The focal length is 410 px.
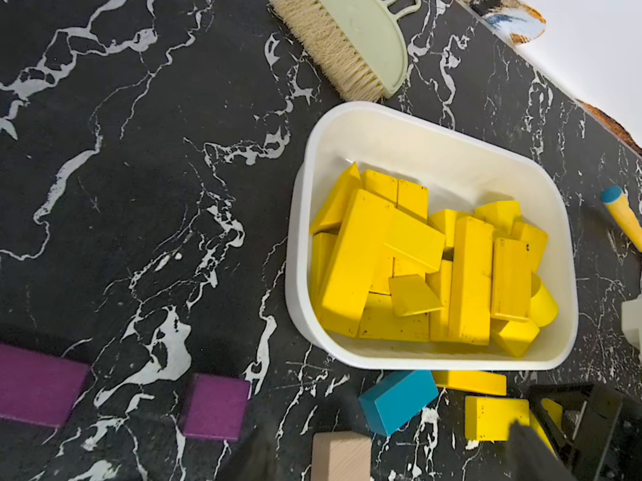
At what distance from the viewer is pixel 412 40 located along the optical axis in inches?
15.61

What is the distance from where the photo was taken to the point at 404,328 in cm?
30.7

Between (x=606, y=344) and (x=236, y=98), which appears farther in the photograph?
(x=606, y=344)

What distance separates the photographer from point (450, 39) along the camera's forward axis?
1.373ft

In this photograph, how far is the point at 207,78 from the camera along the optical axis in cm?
31.3

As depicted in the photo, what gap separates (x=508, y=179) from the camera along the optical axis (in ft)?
1.124

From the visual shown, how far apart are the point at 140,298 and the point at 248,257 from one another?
0.066 m

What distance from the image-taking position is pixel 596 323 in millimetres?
413

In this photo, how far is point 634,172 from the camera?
19.89 inches

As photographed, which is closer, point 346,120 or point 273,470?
point 273,470

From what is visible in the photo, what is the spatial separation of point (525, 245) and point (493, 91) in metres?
0.200

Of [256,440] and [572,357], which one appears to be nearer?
[256,440]

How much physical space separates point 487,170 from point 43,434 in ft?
1.078

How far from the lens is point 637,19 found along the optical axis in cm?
39.9

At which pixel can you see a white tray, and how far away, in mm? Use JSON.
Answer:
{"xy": [430, 136], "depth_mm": 302}

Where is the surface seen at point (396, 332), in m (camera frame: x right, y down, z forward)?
(0.058, 0.063, 0.305)

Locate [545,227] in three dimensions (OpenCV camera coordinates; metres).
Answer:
(0.203, -0.010, 0.344)

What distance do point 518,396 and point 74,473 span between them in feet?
1.047
